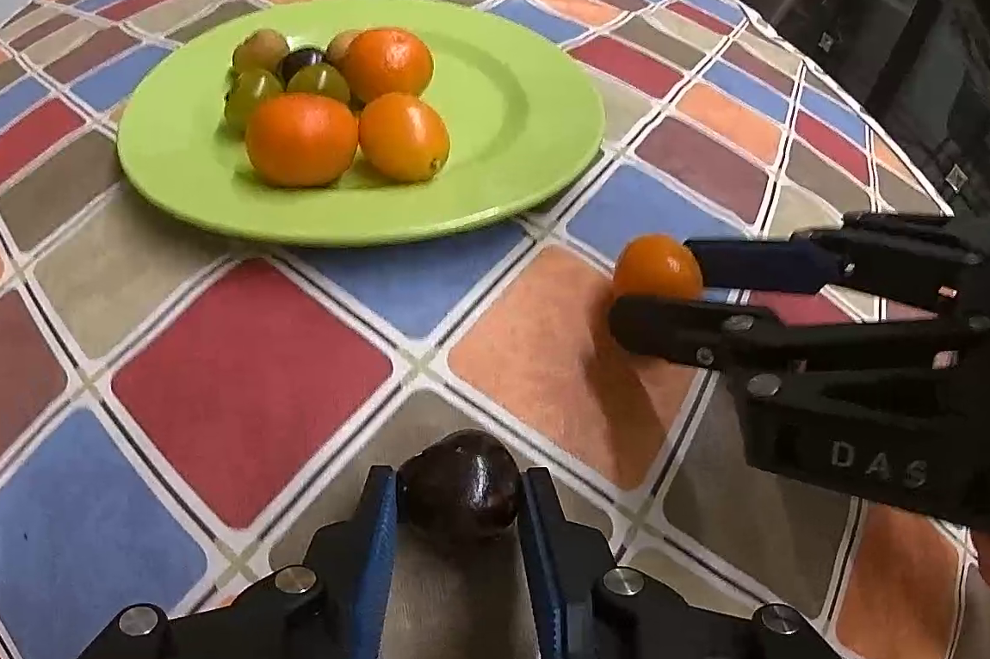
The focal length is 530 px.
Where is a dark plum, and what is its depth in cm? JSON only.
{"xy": [461, 486], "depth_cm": 11.0}
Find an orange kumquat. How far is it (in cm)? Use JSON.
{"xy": [655, 268], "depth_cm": 15.3}
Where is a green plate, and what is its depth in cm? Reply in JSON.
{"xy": [532, 107], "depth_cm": 22.3}
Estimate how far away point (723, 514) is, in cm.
13.8
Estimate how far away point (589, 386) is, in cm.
15.8
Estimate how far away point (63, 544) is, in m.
0.110
